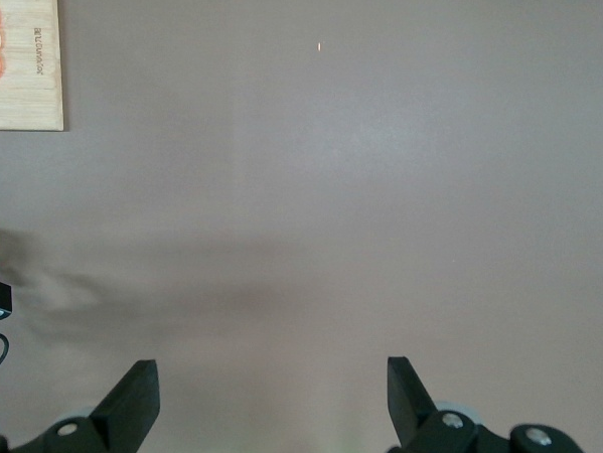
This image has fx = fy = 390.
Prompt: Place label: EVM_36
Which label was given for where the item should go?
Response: EVM_36

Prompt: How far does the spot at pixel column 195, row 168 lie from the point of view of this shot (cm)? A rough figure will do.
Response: about 64 cm

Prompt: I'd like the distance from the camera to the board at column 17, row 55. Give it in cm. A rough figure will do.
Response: about 60 cm

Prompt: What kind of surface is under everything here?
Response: A plain, smooth grey surface

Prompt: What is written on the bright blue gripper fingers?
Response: The gripper fingers are black, not bright blue, and no writing can be seen on them.

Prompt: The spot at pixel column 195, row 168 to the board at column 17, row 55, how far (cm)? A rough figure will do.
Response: about 33 cm

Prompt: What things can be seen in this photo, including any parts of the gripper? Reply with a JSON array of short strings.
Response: ["light wooden board with printed markings", "two black gripper fingers", "small black object with a cable at the left edge", "plain grey surface"]

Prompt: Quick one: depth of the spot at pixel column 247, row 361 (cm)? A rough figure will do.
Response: about 68 cm

